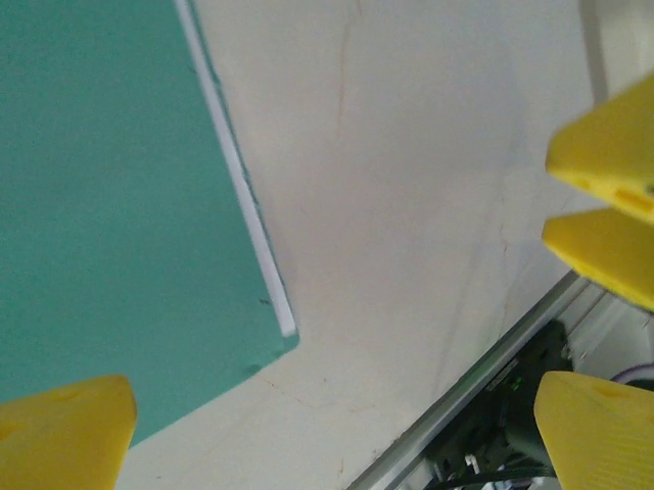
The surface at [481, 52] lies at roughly 12.3 inches from the camera.
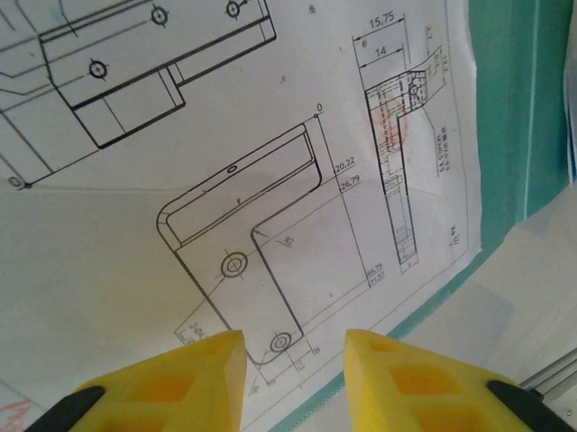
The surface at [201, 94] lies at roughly 3.2 inches from the camera.
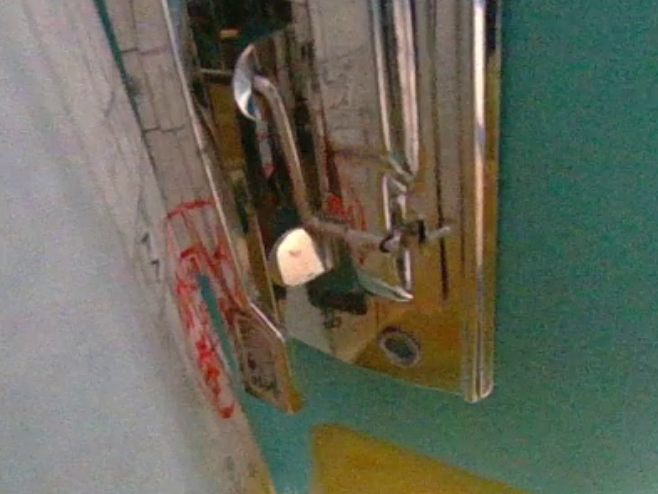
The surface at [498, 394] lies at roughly 3.2 inches from the camera.
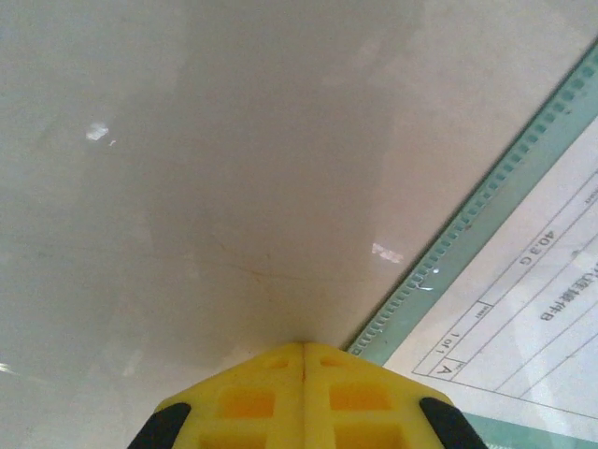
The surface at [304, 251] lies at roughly 3.0 inches from the camera.
